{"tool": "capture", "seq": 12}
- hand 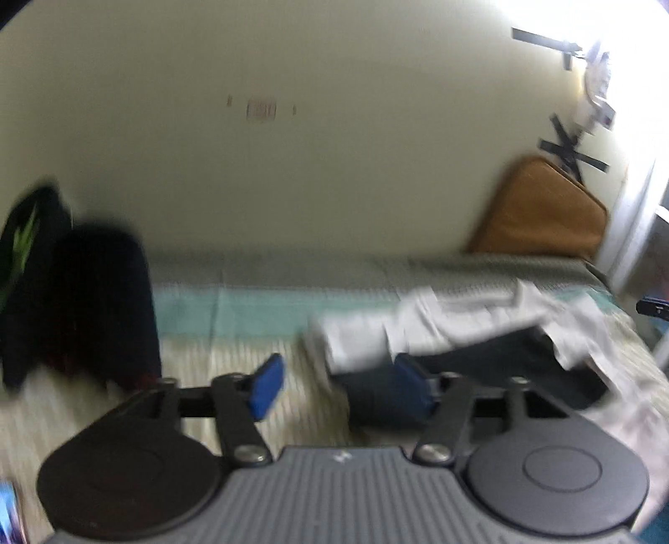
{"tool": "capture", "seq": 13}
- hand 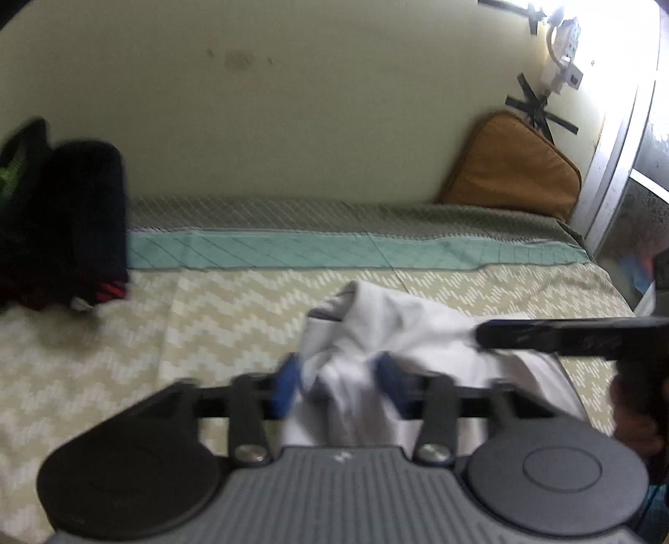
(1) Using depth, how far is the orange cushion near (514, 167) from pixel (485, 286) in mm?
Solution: Approximately 279 mm.
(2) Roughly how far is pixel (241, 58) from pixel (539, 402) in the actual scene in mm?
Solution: Approximately 436 mm.
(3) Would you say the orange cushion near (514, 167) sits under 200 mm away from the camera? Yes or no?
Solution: No.
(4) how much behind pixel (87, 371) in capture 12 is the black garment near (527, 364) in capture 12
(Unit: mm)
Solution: Approximately 78 mm.
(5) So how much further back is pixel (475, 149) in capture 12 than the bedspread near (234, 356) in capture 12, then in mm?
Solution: Approximately 100 mm.
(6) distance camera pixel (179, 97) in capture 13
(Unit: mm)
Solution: Approximately 310 mm.
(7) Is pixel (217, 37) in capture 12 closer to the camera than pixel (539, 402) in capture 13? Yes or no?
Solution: No.
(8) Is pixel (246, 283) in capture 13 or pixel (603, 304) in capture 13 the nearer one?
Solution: Pixel (246, 283) in capture 13.
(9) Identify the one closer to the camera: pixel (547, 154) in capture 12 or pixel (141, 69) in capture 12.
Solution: Pixel (141, 69) in capture 12.
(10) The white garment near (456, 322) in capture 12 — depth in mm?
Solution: Approximately 357 mm.
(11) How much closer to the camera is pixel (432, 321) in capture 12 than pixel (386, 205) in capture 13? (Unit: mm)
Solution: 111 mm.
